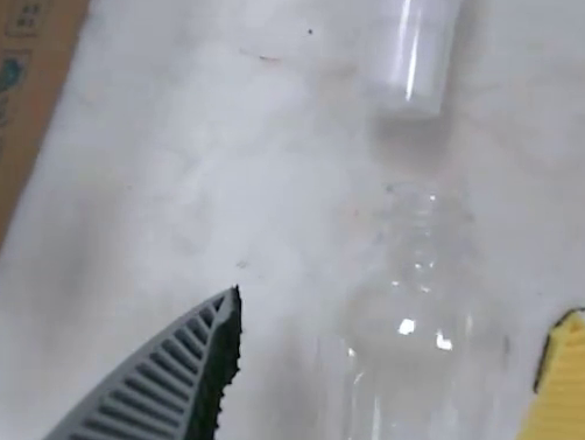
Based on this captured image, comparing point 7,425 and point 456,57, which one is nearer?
point 456,57

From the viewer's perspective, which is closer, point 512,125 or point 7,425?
point 512,125

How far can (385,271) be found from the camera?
0.155m

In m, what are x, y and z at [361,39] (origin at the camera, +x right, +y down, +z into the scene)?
(0.018, -0.048, 0.140)

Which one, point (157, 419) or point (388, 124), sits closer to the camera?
point (157, 419)

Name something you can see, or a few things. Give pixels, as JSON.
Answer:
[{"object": "clear open-necked bottle", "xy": [411, 374]}]

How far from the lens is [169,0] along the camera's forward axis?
0.495 feet

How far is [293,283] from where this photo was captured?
163 mm

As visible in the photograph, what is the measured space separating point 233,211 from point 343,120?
44mm

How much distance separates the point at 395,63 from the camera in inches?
5.33

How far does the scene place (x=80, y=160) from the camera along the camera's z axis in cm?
17.1

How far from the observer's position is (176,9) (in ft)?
0.496

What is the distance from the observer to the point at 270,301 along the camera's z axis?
0.546 ft

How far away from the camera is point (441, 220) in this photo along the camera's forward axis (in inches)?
5.82

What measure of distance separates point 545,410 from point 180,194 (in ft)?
0.380

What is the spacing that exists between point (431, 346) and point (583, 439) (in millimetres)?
69

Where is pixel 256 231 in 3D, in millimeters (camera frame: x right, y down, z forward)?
(-11, 4, 162)

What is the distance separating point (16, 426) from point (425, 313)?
0.550ft
